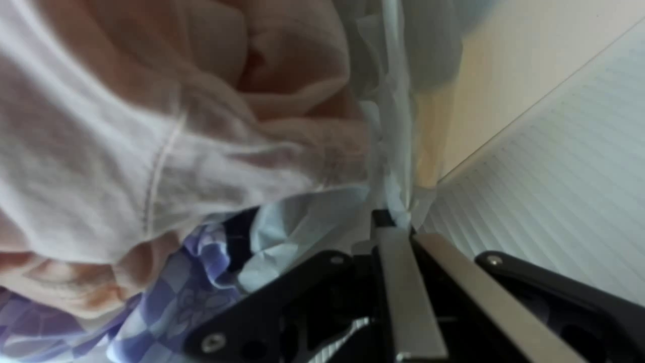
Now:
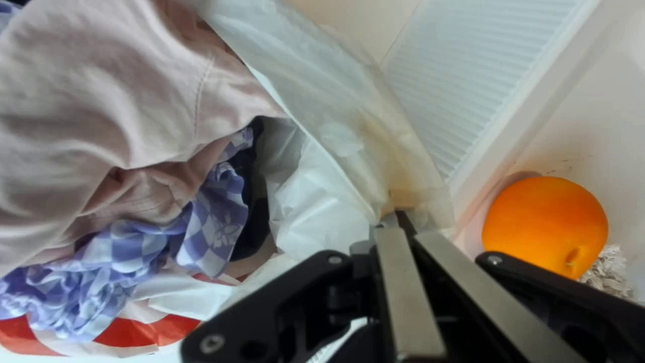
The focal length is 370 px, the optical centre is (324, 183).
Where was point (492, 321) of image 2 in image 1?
on the gripper
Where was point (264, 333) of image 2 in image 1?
on the gripper
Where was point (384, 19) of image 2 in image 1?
[586, 15]
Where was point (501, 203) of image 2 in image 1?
out of view
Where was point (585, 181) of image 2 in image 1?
out of view
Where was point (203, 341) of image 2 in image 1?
on the gripper
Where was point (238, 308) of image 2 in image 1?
on the gripper
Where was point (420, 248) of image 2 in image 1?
on the gripper
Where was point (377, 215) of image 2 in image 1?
moved
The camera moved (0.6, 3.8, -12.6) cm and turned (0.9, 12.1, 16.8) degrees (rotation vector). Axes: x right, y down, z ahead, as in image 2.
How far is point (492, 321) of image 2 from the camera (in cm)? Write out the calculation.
Same point in image 1: it moves with the camera, so can't triangulate
Depth by eye: about 8.6 cm
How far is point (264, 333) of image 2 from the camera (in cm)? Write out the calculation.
Same point in image 1: it moves with the camera, so can't triangulate
Depth by eye: about 8.6 cm
